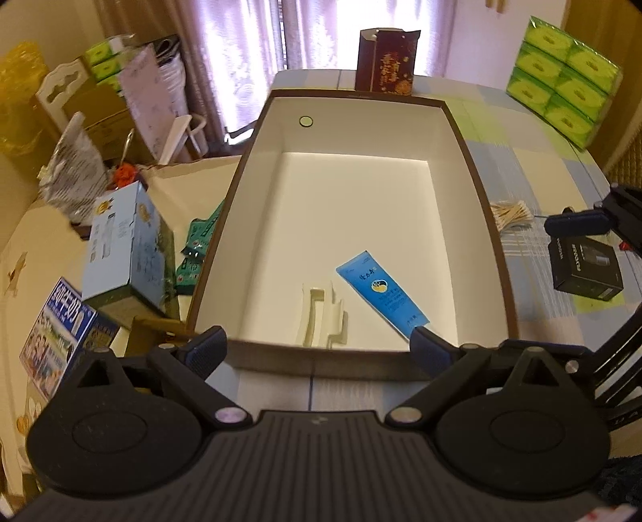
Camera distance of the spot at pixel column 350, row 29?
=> 46.6 in
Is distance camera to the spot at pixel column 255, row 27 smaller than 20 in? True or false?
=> false
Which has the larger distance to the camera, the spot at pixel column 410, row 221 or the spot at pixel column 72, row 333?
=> the spot at pixel column 72, row 333
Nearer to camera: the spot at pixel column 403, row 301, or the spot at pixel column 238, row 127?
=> the spot at pixel column 403, row 301
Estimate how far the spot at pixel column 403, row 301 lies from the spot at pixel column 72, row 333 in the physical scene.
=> 27.5 in
